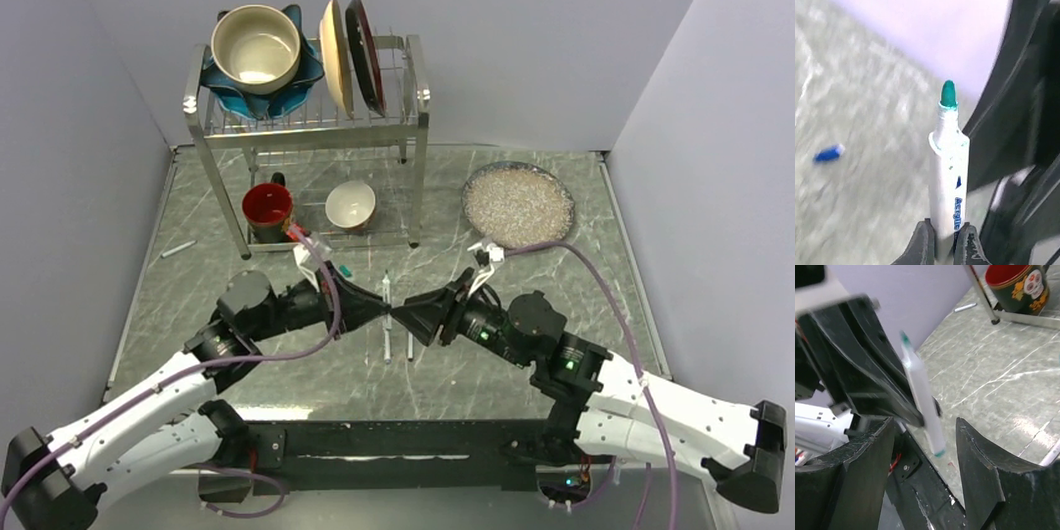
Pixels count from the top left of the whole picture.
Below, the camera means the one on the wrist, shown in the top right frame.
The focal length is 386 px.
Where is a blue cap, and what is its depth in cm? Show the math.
Position in the image: (829, 153)
Edge pixels: (814, 160), (843, 149)
Apparent span = √((843 − 814)² + (160 − 149)²) = 31 px
Real span ≈ 3.8 cm
Distance from the camera = focal length × real span ÷ apparent span = 386 × 3.8 ÷ 31 = 47.3 cm
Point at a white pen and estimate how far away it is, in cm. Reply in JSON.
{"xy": [949, 175], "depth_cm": 11.8}
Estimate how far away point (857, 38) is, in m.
0.66
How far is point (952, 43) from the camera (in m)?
0.73
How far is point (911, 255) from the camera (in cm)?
10.6
